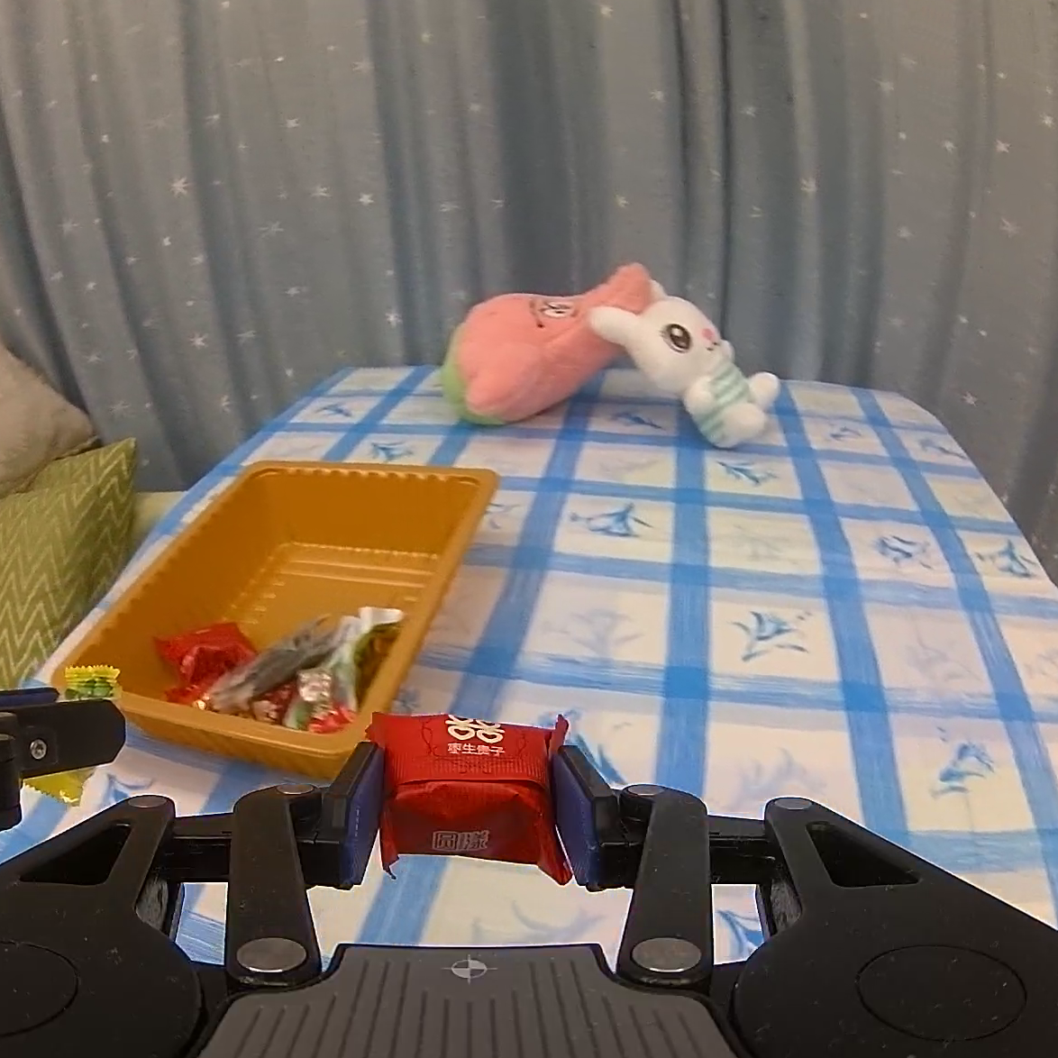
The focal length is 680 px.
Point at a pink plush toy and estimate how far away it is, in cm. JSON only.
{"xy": [522, 351], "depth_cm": 61.5}
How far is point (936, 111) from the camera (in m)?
0.510
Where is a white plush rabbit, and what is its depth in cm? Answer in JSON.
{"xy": [672, 339], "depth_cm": 55.8}
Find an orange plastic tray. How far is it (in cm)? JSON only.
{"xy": [296, 542], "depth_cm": 54.4}
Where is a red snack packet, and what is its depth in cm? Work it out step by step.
Location: (467, 787)
Opposite edges: (467, 854), (470, 719)
Apparent span = √((470 − 467)² + (854 − 719)²) = 135 px
Physical span ≈ 2.8 cm
Depth = focal length × physical span / apparent span = 680 × 2.8 / 135 = 14.1 cm
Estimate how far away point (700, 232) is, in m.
0.699
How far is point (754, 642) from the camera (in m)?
0.406
